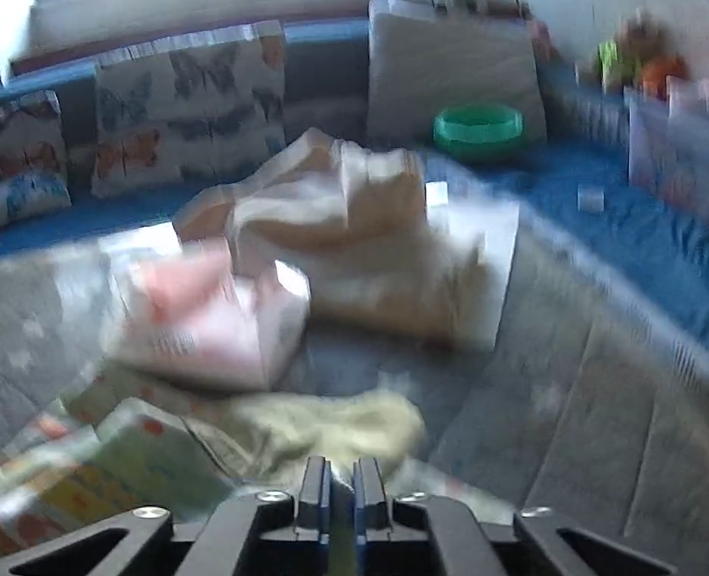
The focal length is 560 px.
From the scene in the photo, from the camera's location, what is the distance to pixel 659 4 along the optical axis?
1.449 m

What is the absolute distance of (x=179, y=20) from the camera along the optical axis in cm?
194.7

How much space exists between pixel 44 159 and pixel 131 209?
446 mm

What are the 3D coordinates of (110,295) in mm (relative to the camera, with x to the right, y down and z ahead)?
(-202, 4, 437)

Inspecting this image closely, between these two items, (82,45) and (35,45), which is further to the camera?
(35,45)

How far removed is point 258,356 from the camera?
31.0cm

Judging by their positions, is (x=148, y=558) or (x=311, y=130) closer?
(x=148, y=558)

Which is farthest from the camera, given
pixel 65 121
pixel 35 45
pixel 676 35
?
pixel 35 45

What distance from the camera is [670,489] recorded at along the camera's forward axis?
0.246 m

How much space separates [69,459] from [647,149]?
1513 millimetres

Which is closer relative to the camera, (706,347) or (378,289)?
(378,289)

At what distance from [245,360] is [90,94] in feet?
5.519

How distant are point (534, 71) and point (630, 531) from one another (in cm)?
188.6

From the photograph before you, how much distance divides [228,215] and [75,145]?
1510 mm

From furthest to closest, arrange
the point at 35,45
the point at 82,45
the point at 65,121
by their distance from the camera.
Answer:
the point at 35,45 > the point at 82,45 > the point at 65,121

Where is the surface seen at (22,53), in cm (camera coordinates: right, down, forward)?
(-136.3, -101.1, 189.6)

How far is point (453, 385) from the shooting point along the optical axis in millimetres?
327

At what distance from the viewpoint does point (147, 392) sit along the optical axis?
0.314m

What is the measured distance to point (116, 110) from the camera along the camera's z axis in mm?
1615

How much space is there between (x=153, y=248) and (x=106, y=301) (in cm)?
9.1

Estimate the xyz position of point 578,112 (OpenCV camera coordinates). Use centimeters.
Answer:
(72.8, -58.2, 167.0)

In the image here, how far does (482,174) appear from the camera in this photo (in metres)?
1.478

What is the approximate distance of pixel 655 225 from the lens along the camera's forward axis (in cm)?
119.1
